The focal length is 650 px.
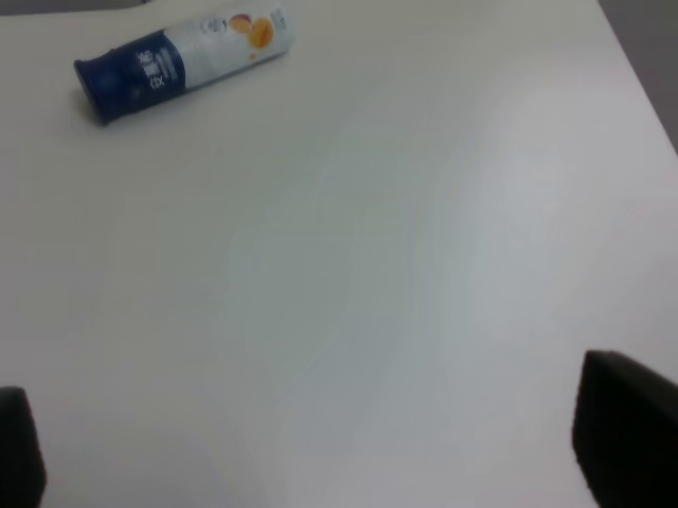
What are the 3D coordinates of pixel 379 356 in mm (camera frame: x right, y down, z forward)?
(21, 56, 407)

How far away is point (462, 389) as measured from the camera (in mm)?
396

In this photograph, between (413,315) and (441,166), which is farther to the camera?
(441,166)

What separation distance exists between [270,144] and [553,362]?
263 millimetres

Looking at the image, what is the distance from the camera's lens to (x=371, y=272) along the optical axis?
1.451ft

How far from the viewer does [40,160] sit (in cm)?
49.4

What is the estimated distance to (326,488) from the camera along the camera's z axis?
36.3 cm

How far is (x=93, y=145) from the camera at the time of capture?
19.82 inches

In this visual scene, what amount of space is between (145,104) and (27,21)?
0.173 meters

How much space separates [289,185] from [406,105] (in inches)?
4.96

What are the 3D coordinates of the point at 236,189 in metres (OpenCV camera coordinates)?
(-0.080, -0.057, 0.481)

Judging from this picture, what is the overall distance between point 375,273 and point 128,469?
194 millimetres

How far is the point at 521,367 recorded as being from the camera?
40.4cm

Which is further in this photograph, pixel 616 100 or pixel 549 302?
pixel 616 100

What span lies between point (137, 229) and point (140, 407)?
0.441 ft

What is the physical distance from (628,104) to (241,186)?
32.2 centimetres

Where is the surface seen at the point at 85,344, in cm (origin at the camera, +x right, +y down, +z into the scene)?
(-16.3, 4.8, 41.0)

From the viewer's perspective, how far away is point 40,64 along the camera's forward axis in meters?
0.554

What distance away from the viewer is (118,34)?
0.578 metres

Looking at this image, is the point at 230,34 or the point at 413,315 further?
the point at 230,34

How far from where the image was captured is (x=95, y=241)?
45.3 centimetres
